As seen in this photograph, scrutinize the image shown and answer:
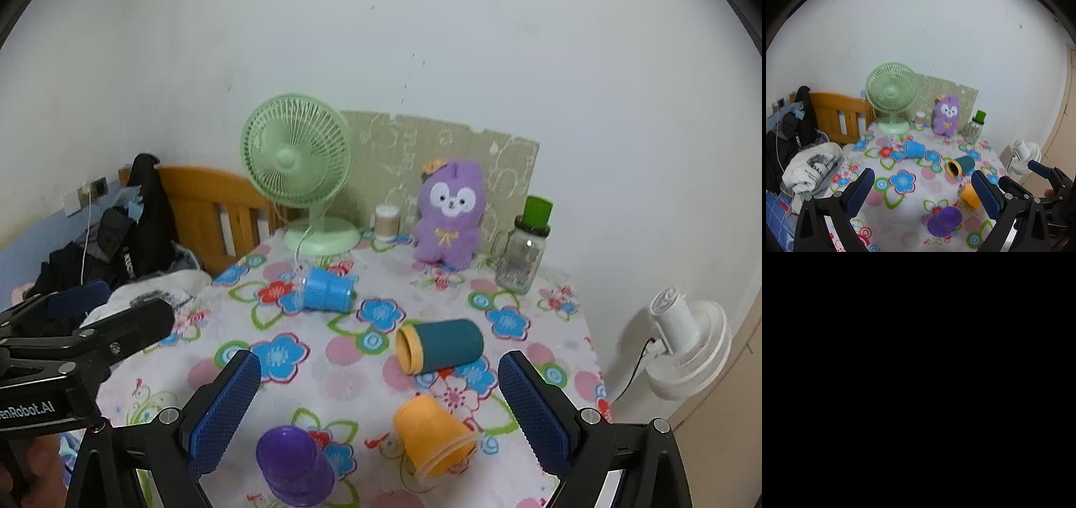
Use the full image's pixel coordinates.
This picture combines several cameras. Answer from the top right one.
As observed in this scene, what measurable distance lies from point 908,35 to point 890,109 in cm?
41.6

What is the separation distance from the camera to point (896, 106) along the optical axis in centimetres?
46.5

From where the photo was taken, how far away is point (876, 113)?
0.668 m

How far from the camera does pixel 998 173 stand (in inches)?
17.77

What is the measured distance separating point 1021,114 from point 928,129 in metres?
0.746

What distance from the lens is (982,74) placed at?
56.4 centimetres

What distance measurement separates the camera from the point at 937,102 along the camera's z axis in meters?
0.660

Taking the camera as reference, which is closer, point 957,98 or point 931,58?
point 931,58

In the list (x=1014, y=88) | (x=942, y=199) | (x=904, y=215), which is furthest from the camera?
(x=1014, y=88)

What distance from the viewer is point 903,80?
16.18 inches

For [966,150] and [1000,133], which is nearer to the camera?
[966,150]

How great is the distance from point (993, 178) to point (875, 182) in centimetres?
45.8

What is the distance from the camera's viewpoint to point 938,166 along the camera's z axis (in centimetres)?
43.4

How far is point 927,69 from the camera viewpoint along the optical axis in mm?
567

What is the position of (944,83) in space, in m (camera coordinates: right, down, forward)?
(0.125, -0.284, 0.606)

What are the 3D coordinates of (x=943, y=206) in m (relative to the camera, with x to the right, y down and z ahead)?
(0.062, 0.204, 0.297)

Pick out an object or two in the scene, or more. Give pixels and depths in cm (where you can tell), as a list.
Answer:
- purple plush toy (946, 116): 60.2 cm
- orange cup (969, 196): 29.3 cm
- purple cup (944, 221): 18.9 cm
- blue cup (913, 149): 41.5 cm
- green desk fan (892, 97): 43.1 cm
- green-capped glass bottle (975, 128)

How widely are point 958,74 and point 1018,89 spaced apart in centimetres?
47.5
